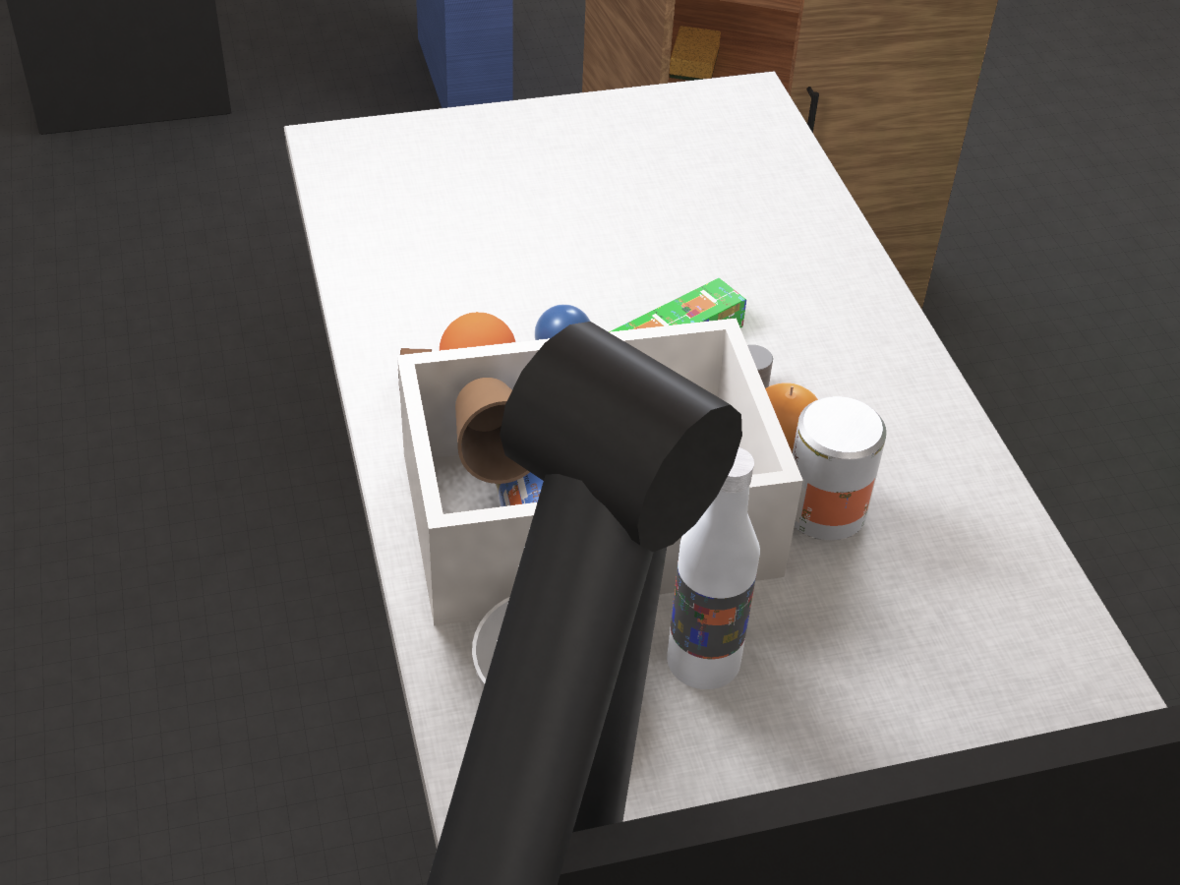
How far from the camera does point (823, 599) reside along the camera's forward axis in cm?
132.4

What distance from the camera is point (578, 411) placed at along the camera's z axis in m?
0.650

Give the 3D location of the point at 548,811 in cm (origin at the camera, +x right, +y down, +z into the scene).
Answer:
(-1.7, 15.4, 65.6)

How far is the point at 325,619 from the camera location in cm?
242.9

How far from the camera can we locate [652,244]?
1.655m

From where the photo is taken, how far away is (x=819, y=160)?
177.3 centimetres

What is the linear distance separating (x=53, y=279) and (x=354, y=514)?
0.852 meters

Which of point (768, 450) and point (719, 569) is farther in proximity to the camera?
point (768, 450)

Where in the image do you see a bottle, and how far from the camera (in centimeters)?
(715, 586), 116.4 centimeters

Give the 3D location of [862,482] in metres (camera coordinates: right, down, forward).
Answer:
(0.229, 0.033, 1.321)

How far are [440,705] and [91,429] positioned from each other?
65.14 inches

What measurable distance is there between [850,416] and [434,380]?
13.99 inches

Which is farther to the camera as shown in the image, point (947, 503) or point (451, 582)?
point (947, 503)

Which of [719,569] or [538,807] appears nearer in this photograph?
[538,807]

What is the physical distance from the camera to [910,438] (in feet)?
4.806

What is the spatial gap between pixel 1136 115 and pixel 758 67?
118.3 cm

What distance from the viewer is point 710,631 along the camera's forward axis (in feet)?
3.943

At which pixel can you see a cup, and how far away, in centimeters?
(485, 432), 135.7 centimeters

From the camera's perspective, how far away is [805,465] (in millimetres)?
1320
